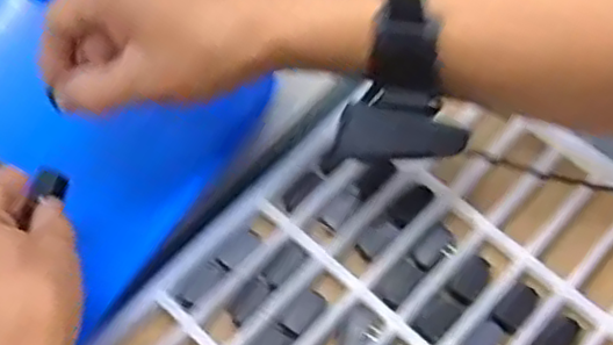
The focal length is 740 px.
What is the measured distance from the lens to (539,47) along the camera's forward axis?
0.361m

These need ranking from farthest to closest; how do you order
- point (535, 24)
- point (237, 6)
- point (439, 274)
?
1. point (439, 274)
2. point (237, 6)
3. point (535, 24)

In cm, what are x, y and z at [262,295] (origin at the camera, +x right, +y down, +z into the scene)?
(-2.4, 7.3, 44.7)

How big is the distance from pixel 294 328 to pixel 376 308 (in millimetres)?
50

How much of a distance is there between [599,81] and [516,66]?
43 mm

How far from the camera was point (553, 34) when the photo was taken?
35.4 cm

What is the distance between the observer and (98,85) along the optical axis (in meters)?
0.407

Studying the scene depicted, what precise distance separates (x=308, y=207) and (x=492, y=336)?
142mm

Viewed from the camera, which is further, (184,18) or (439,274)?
(439,274)

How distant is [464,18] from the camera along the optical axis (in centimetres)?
36.6

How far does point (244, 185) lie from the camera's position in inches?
19.17

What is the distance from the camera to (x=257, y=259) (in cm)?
46.0

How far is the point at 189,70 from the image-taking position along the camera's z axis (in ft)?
1.298

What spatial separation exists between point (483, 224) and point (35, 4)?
0.408m

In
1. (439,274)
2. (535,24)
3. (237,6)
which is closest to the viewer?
(535,24)

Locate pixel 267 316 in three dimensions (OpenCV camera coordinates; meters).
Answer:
(-0.021, 0.084, 0.438)

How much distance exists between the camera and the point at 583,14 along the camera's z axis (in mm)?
345

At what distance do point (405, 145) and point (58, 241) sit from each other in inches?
7.21

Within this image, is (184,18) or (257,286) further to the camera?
(257,286)

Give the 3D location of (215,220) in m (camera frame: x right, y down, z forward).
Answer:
(-0.055, 0.030, 0.479)

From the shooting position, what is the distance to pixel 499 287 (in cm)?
42.0

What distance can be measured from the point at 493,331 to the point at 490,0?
0.607 feet

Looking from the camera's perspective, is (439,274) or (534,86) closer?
(534,86)
